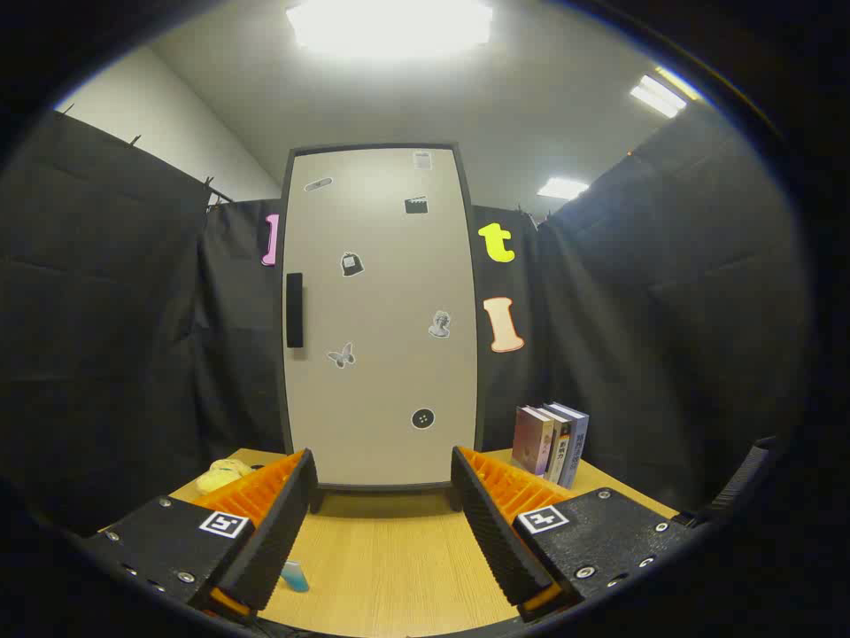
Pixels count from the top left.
Input: Could you tell me whether the tall light-grey cabinet would fit into a gap 0.64 metres wide?
Output: yes
Input: how far away is the dark vertical handle from the camera in this shot
Roughly is fine. Reply in plain English.
Output: About 0.47 metres from the camera.
Input: If I'm looking through this camera, how far away is the tall light-grey cabinet? Roughly is fine. Reply in plain English.
Output: The camera is 0.50 metres from the tall light-grey cabinet.
